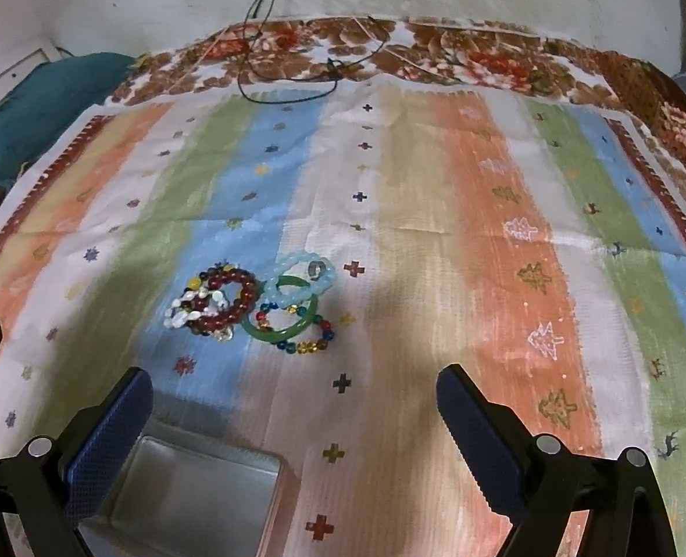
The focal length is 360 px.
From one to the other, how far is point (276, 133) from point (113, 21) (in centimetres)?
85.0

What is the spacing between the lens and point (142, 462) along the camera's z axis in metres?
0.227

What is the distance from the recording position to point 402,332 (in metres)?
0.299

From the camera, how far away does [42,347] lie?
288 millimetres

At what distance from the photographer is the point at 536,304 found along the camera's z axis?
1.016 ft

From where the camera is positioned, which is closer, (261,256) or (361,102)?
(261,256)

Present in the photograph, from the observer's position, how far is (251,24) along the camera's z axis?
0.770 meters

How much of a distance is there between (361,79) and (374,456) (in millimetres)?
658

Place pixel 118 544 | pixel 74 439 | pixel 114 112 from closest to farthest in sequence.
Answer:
pixel 74 439 < pixel 118 544 < pixel 114 112

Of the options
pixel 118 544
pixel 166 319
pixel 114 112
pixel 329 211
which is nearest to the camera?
pixel 118 544

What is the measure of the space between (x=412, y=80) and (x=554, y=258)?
0.480m

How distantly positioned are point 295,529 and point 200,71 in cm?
91.3

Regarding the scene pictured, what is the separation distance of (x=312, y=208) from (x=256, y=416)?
237 millimetres

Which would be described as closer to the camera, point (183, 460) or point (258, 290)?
point (183, 460)

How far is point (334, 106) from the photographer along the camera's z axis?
563 millimetres

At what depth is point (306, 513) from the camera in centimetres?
20.9

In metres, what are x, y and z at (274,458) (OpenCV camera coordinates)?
(-0.037, 0.104, 0.184)

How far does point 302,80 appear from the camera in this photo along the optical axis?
65.5 centimetres

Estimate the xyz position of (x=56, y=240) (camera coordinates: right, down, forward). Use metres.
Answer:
(-0.415, -0.056, 0.398)

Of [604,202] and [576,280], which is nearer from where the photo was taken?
[576,280]

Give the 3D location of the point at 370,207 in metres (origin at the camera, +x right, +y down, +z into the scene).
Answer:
(0.032, -0.080, 0.397)

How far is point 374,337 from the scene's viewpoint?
296mm

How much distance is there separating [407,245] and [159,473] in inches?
12.18
